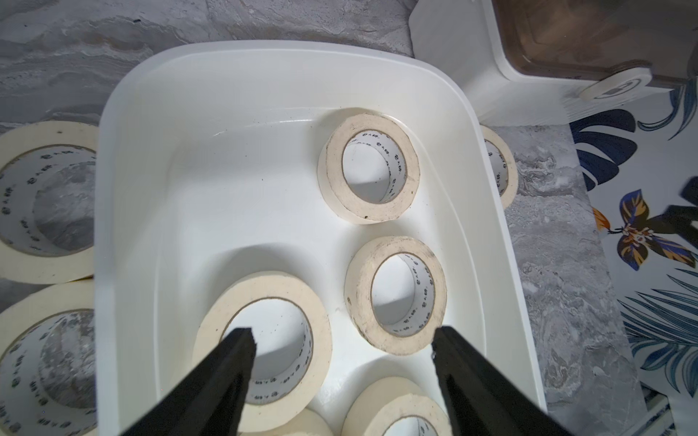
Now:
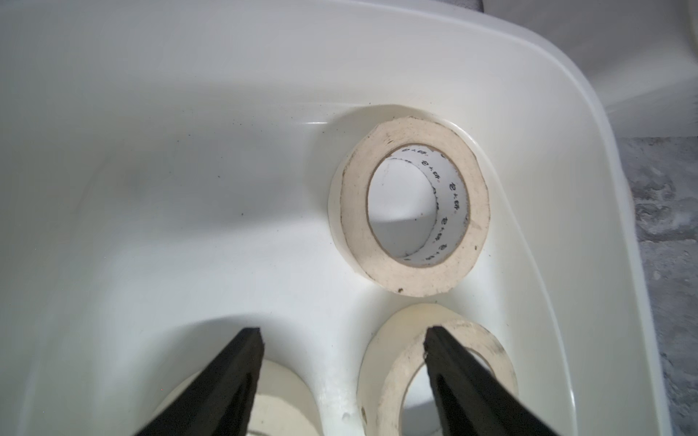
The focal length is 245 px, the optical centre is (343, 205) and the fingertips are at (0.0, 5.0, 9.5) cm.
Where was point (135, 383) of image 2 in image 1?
[202, 285]
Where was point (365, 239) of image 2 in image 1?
[343, 186]
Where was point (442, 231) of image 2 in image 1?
[393, 187]
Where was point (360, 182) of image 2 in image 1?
[337, 152]
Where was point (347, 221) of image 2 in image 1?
[331, 176]
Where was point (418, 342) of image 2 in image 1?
[379, 248]
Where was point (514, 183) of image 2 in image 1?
[434, 153]
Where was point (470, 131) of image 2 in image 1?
[405, 122]
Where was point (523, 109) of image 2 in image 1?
[430, 105]
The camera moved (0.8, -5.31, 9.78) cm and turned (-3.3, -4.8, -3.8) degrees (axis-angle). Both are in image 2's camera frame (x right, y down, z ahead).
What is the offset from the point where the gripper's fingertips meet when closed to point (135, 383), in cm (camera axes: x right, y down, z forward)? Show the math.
Same point in image 1: (202, 285)
Lens distortion: small
Without the rotation = (202, 285) rotated by (3.3, 4.8, 3.8) degrees = (226, 258)
Parallax in y = 258 - 383 = -125 px
Pixels from centre = 258 - 205 = 53 px
Depth = (focal length × move down - pixels from centre × move ahead) / parallax = (245 × (-5.31) - 53 × 9.78) / (-125) = (-1300.95 - 518.34) / (-125) = -1819.29 / (-125) = 14.6 cm
Right of the camera ≈ -12.4 cm
Down from the camera ≈ 10.0 cm
From the fingertips = (right, down, depth) - fingertips = (-12.4, 10.0, 14.6) - (0.0, 5.0, 9.5) = (-12.4, 5.0, 5.1) cm
Between the fingers? no
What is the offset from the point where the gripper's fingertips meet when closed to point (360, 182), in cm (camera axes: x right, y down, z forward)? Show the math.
Same point in image 1: (337, 152)
Lens distortion: small, but non-square pixels can throw off triangulation
Estimated depth ≈ 16.2 cm
Right of the camera = (x - centre x) × depth / focal length = (360 - 343) × 16.2 / 245 = 1.1 cm
Down from the camera = (y - centre y) × depth / focal length = (182 - 205) × 16.2 / 245 = -1.5 cm
From the fingertips = (right, down, depth) - fingertips = (1.1, -1.5, 16.2) - (0.0, 5.0, 9.5) = (1.1, -6.5, 6.7) cm
Between the fingers? no
